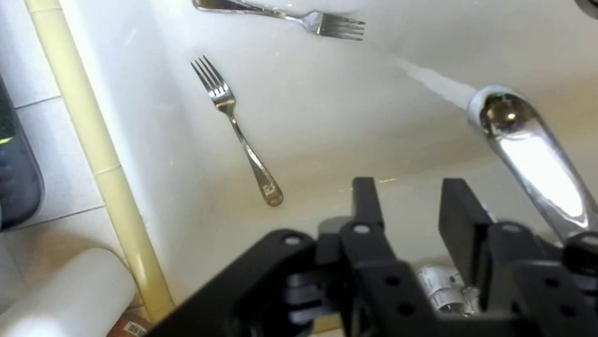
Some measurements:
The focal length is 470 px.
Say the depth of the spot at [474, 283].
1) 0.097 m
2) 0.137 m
2
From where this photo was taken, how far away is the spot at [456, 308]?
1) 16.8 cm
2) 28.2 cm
2
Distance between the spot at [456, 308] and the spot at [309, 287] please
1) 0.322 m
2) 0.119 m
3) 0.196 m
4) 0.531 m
3
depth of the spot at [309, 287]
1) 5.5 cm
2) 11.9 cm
2
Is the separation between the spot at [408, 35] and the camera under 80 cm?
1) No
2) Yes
2
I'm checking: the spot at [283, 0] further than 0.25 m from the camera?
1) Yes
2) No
1
